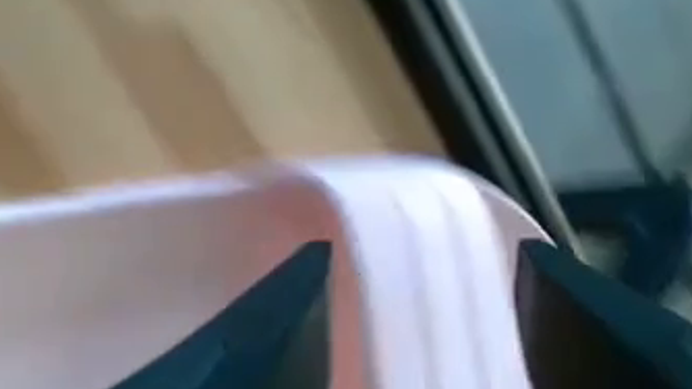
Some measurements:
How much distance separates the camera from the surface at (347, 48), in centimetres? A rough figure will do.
25 cm
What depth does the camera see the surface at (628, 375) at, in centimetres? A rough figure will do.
7 cm
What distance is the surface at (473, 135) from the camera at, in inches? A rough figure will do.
11 in
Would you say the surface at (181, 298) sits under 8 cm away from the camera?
No
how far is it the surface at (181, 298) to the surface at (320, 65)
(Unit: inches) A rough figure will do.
4 in
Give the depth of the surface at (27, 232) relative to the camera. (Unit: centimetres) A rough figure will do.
18 cm
